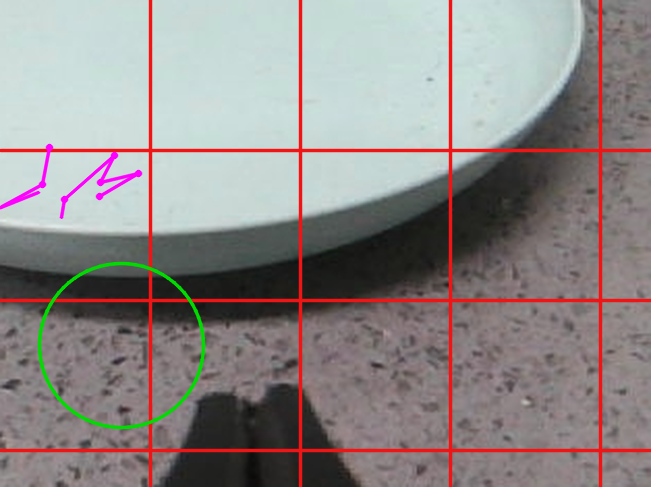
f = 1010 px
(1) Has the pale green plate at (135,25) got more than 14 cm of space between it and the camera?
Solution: yes
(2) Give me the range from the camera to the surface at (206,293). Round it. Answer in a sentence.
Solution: The estimated depth of the surface at (206,293) from the camera is 20 cm.
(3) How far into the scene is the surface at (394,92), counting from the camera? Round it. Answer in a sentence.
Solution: The range from the camera to the surface at (394,92) is 25 cm.
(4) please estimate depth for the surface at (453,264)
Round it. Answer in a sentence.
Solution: Measured from the camera, the surface at (453,264) is 21 cm away.
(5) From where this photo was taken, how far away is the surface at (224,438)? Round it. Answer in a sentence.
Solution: From the look of it, the surface at (224,438) is 10 cm from the camera.
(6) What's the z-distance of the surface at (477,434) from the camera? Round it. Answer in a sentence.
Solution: The camera is separated from the surface at (477,434) by 18 cm.
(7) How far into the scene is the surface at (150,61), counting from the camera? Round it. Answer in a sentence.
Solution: From the lens, the surface at (150,61) is about 25 cm away.
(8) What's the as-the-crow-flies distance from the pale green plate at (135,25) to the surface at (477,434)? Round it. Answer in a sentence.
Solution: A straight line from the pale green plate at (135,25) to the surface at (477,434) would be 15 cm long.
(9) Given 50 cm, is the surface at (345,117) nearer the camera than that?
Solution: yes
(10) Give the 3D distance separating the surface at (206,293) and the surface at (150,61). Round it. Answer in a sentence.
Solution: distance from the surface at (206,293) to the surface at (150,61) is roughly 8 cm
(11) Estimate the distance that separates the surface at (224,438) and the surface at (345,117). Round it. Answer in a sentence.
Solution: The Euclidean distance from the surface at (224,438) to the surface at (345,117) measures 15 cm.
